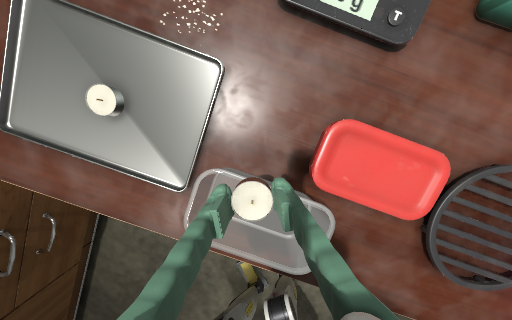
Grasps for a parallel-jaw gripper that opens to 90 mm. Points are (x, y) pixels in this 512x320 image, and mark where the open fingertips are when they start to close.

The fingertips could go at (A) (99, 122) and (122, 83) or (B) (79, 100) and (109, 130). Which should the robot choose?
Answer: A

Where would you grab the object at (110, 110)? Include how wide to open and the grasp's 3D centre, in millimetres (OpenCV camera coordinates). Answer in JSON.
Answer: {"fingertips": [[107, 125], [110, 77]], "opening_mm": 59, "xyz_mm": [-189, -75, 237]}

